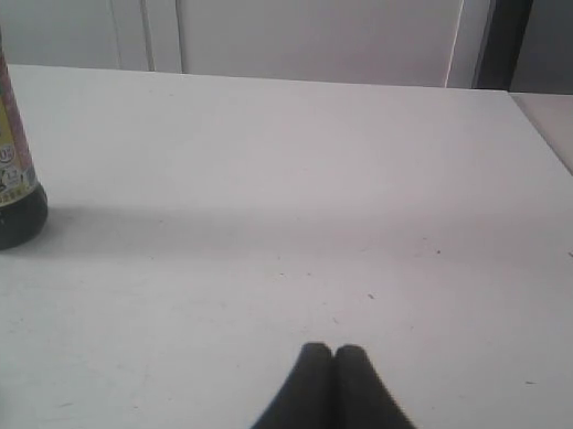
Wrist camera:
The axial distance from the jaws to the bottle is 260 mm.
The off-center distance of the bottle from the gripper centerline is 212 mm to the left.
